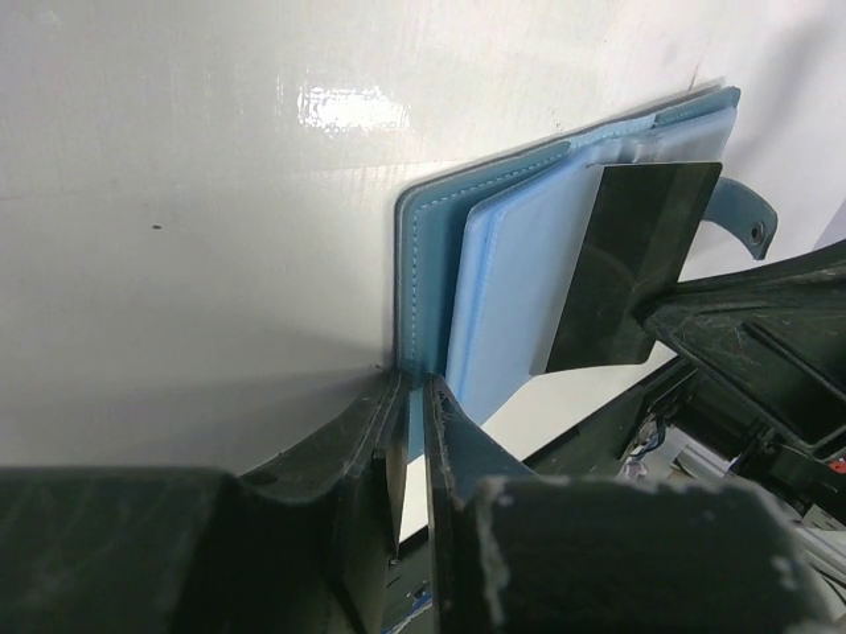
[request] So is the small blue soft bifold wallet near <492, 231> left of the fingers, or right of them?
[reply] right
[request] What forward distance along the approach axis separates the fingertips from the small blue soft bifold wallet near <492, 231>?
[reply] 0.016 metres
